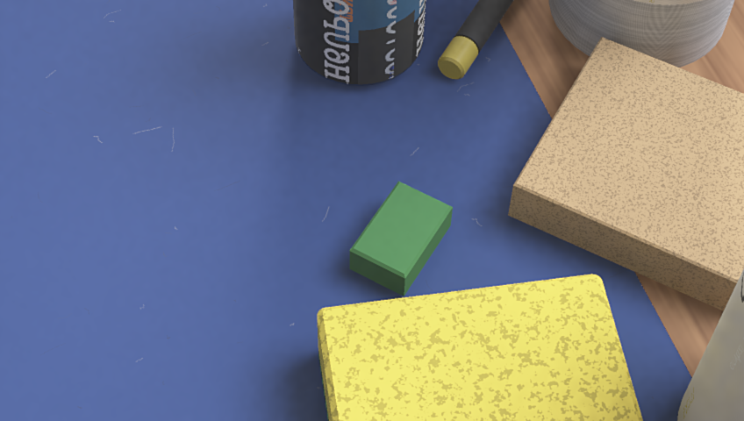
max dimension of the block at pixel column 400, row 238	4 cm
